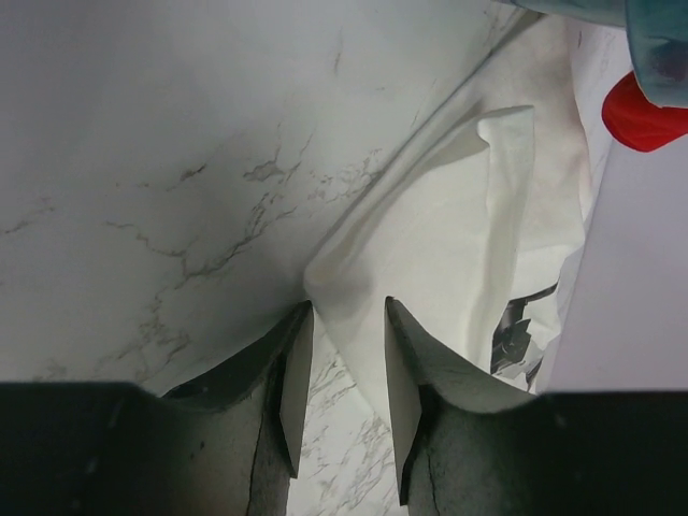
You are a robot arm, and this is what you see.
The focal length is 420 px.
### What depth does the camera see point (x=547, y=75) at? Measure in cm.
Maybe 22 centimeters.

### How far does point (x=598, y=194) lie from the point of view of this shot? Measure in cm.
Approximately 54 centimeters.

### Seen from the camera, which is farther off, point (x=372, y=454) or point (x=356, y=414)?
My answer is point (x=372, y=454).

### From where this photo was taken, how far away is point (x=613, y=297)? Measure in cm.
Close to 63 centimeters.

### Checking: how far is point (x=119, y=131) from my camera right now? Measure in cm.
8 centimeters from the camera.

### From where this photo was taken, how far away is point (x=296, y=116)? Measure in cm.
I'd estimate 12 centimeters.

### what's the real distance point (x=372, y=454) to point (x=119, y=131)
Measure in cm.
Somewhere around 23 centimeters.

